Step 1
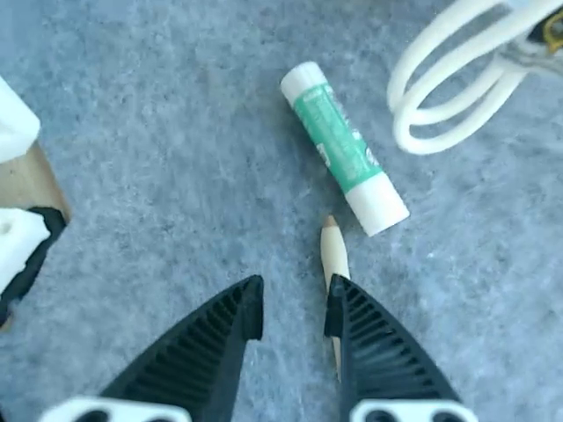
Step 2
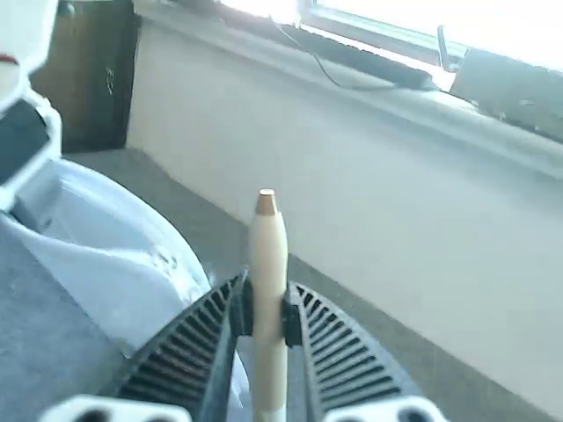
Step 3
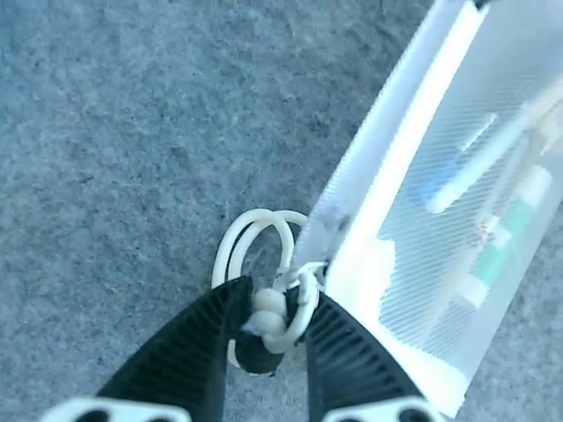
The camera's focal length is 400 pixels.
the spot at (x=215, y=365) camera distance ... 9.1 centimeters.
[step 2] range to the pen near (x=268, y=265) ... 12.1 centimeters.
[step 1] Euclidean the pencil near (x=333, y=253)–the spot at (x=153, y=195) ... 8.2 centimeters.
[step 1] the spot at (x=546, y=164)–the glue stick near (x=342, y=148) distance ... 10.4 centimeters.
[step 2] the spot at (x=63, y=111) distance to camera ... 67.6 centimeters.
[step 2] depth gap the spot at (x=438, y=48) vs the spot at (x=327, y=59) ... 33.5 centimeters.
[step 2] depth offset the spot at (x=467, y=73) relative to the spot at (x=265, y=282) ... 29.5 centimeters.
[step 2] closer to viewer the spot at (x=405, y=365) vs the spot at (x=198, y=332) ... The spot at (x=198, y=332).
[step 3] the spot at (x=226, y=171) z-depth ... 19.5 centimeters.
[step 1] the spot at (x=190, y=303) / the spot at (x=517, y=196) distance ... 15.5 centimeters.
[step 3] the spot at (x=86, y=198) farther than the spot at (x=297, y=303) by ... 6.8 centimeters.
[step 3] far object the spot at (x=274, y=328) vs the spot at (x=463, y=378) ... The spot at (x=463, y=378).
